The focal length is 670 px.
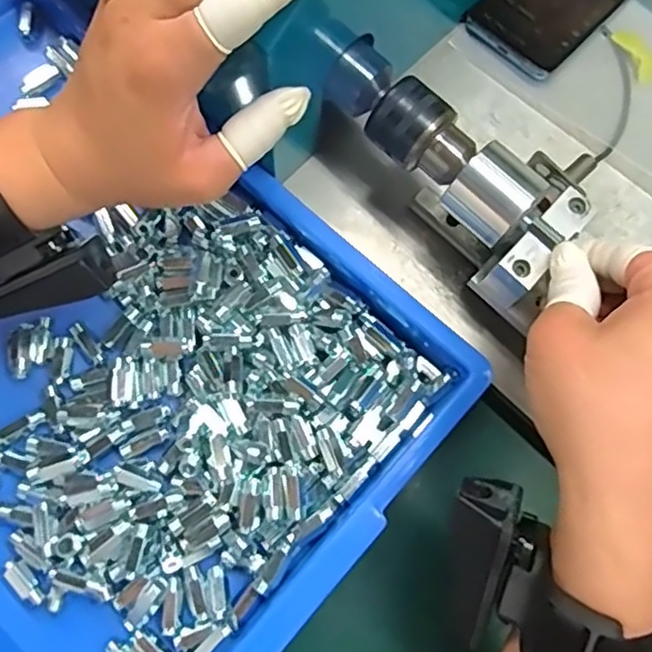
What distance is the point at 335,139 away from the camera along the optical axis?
1.351 feet

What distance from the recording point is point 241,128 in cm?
29.9

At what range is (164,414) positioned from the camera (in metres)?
0.396

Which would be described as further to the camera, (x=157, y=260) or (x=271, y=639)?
(x=157, y=260)

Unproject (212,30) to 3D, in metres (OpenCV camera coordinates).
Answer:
(-0.045, -0.117, 0.259)

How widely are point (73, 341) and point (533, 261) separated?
0.874 feet

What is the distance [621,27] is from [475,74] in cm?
11.7

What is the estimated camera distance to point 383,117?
0.338 m

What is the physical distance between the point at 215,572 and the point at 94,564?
0.207 feet

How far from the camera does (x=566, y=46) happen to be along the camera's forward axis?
0.432 m

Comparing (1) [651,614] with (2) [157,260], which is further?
(2) [157,260]

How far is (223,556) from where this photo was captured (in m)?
0.379

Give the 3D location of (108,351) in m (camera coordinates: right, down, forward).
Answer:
(-0.128, 0.014, 0.401)

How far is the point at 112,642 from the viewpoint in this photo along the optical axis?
367 mm

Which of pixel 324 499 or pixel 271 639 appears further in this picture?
pixel 324 499

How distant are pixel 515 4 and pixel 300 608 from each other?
0.397 m

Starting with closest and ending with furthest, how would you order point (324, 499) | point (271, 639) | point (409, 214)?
1. point (271, 639)
2. point (324, 499)
3. point (409, 214)

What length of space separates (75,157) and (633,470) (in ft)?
0.876

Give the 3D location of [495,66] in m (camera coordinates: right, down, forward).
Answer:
(0.115, -0.176, 0.437)

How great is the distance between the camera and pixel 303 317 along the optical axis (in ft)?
1.333

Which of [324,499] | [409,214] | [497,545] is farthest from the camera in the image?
[409,214]

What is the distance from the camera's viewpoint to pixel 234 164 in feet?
0.998

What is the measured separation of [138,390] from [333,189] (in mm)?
169
